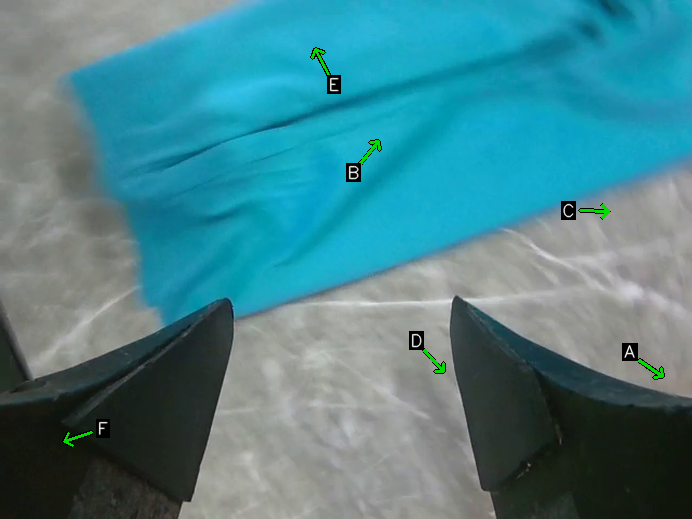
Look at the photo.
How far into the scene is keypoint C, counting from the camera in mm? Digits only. 297
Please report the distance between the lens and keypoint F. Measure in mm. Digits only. 64
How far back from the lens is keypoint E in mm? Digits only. 303
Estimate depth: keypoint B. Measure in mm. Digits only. 300
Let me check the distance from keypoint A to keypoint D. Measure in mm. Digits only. 152
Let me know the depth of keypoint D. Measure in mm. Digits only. 304
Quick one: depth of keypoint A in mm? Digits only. 295
